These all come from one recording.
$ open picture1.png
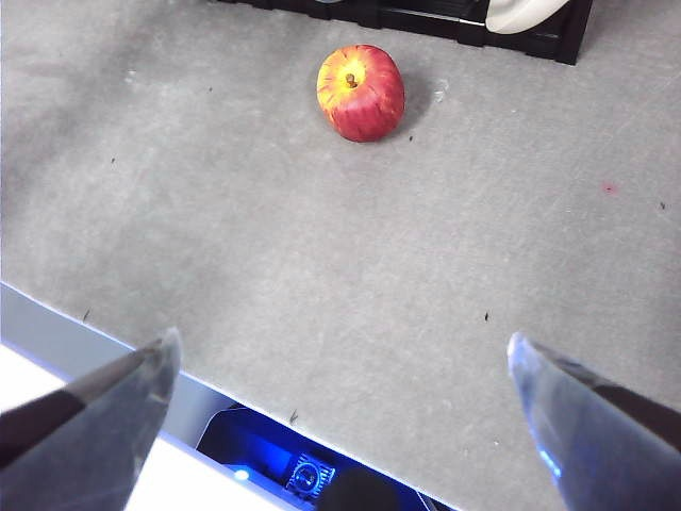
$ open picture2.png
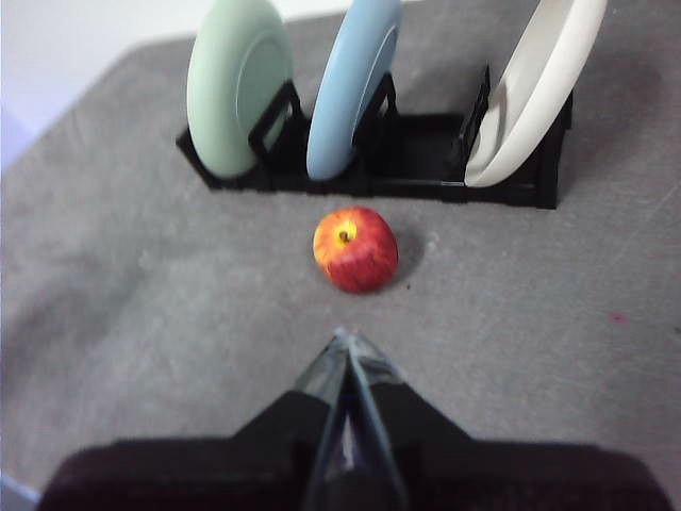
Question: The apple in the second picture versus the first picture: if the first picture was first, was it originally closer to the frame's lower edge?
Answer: no

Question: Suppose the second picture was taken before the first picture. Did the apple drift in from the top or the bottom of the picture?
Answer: the bottom

